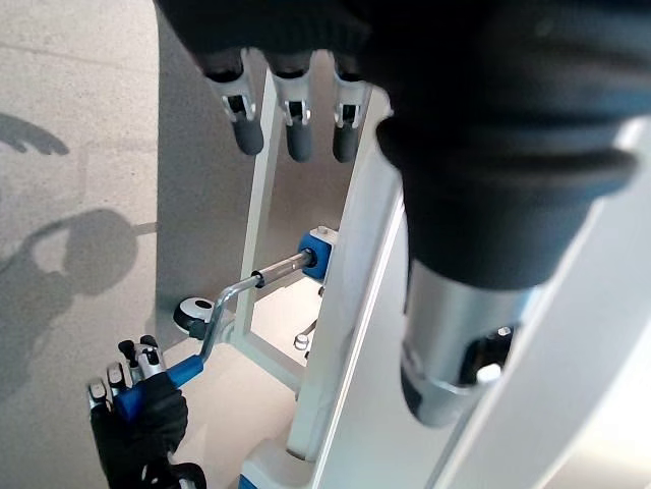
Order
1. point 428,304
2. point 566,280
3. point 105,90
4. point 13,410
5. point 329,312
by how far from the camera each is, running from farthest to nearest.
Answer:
point 13,410
point 105,90
point 329,312
point 566,280
point 428,304

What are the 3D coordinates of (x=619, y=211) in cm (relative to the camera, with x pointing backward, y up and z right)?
(-17.7, 2.9, 15.9)

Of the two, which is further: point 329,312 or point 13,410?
point 13,410

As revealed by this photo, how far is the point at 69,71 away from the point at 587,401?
2.274 ft

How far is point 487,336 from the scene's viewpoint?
7.3cm

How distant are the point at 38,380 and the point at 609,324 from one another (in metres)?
0.82

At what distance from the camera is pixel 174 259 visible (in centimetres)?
70.1

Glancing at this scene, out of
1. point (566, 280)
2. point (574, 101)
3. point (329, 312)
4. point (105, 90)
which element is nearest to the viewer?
point (574, 101)

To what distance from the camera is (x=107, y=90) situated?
1.622 ft

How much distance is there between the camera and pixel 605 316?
18.7 centimetres

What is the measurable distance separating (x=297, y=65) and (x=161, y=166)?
22.37 inches

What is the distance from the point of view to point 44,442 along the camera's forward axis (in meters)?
0.63

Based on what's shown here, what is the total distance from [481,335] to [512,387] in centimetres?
18.8

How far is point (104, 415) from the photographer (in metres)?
0.30

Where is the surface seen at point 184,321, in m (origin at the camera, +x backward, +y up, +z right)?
(-0.639, -0.117, -0.299)

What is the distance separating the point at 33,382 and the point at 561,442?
788mm

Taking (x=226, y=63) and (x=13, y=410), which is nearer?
(x=226, y=63)

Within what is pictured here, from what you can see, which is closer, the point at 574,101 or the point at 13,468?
the point at 574,101

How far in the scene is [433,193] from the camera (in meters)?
0.06

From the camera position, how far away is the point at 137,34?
0.50 metres

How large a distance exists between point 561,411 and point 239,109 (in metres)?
0.26

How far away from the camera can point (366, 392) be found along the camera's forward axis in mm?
302

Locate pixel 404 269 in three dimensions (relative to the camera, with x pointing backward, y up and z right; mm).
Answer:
(-265, -5, 59)
